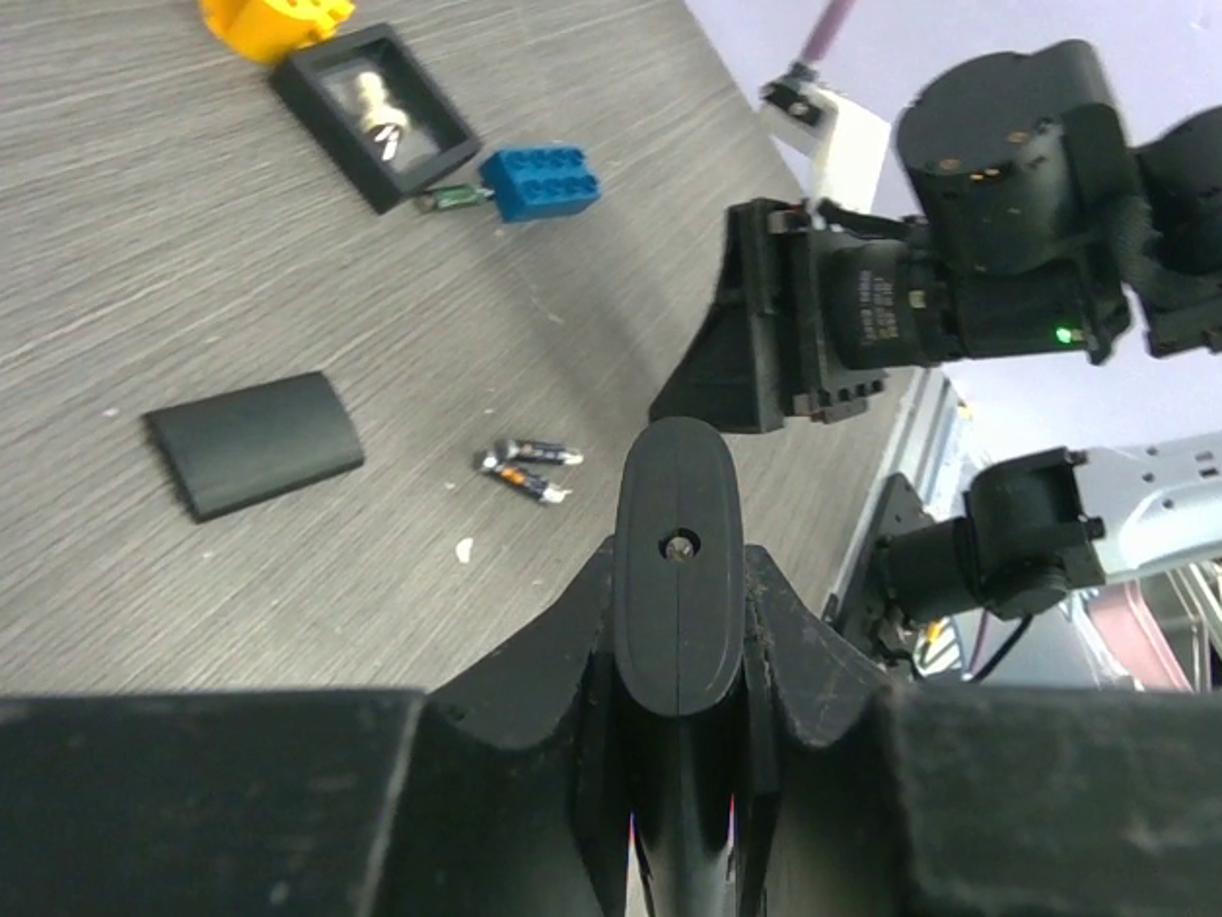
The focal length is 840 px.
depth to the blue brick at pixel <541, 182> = 43.3 cm
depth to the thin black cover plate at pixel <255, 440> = 28.5 cm
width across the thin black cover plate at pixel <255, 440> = 3.8 cm
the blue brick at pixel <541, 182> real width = 3.8 cm
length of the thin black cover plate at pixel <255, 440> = 6.0 cm
